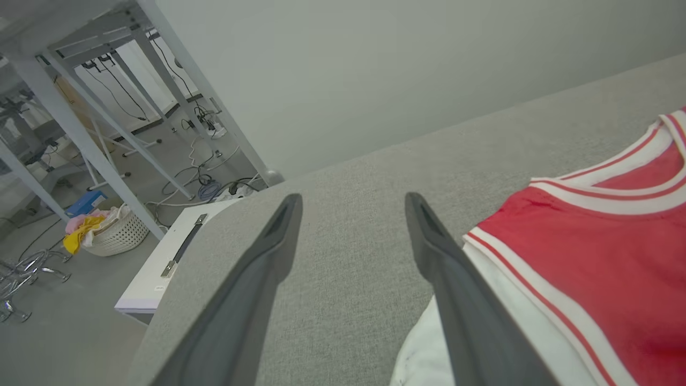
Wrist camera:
- Need depth of the garment at (600, 257) from the camera. I need it in centimeters.
- Maybe 16.3 centimeters.
- 300 centimeters: is the white laundry basket at (115, 231) farther than that from the camera? (Y/N)
- N
- How much farther than the point at (409, 47) is the point at (399, 115) from the camera, in centimeters?
- 9.3 centimeters more distance.
- From where this photo was taken, how far away is the point at (84, 254), in centimeters?
- Its depth is about 123.7 centimeters.
- Roughly how much farther back than the point at (568, 149) is the point at (363, 59), in centimeters?
- Depth difference is 25.3 centimeters.
- how far between the garment at (600, 257) and the white laundry basket at (115, 231)
I need it in centimeters.
- 137.3 centimeters or so.
- How far off is the point at (570, 145) from whoever took this picture, in centimeters?
- About 25.1 centimeters.
